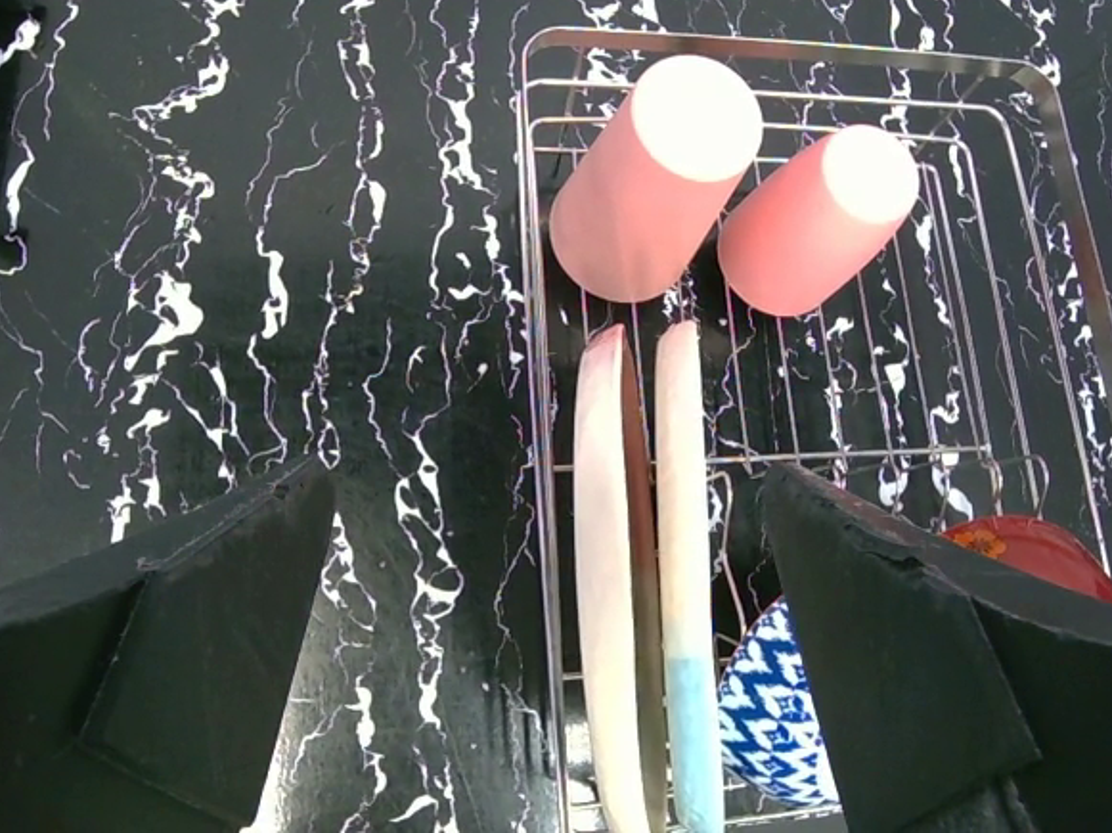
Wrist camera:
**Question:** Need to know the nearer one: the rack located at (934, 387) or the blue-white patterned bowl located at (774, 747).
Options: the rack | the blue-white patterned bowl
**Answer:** the blue-white patterned bowl

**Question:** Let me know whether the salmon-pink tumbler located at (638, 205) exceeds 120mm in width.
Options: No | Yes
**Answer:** No

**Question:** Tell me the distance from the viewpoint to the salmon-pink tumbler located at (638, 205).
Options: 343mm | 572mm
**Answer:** 343mm

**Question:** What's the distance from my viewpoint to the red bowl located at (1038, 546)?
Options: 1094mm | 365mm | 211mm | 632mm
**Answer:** 365mm

